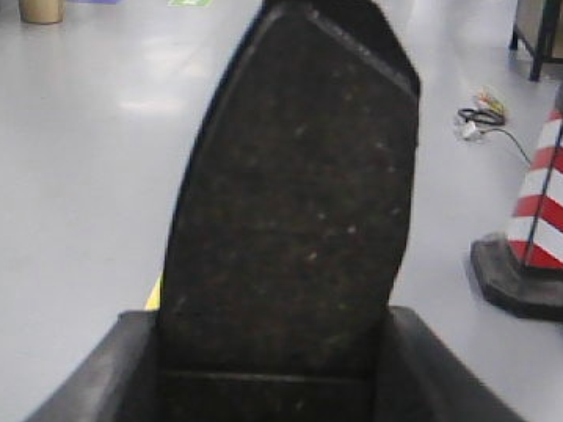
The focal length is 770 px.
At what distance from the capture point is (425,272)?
2.240 m

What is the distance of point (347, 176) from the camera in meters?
0.111

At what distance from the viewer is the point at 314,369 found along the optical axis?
0.374 feet

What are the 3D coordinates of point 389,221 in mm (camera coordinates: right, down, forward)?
(16, 2, 116)

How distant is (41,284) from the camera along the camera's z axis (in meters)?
2.065

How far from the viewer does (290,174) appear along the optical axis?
110 millimetres

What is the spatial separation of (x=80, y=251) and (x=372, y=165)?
2194 mm

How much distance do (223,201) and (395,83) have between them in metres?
0.031

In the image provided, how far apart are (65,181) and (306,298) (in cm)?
263.6

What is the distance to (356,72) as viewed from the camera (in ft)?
0.363

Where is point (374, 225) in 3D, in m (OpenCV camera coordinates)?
(0.014, 0.002, 0.114)

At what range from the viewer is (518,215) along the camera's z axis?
216.7 cm

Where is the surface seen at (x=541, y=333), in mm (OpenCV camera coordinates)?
(659, 309, 2008)

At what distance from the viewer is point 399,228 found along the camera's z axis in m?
0.118

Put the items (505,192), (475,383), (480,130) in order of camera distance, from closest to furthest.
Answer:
(475,383)
(505,192)
(480,130)

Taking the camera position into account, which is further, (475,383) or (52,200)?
(52,200)

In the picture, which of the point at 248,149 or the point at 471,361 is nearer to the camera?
the point at 248,149

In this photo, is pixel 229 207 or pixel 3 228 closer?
pixel 229 207

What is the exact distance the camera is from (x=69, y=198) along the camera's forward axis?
2520 mm

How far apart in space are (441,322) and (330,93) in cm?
197.4

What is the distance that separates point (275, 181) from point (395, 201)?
0.020m

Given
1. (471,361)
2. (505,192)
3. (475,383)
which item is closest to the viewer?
(475,383)
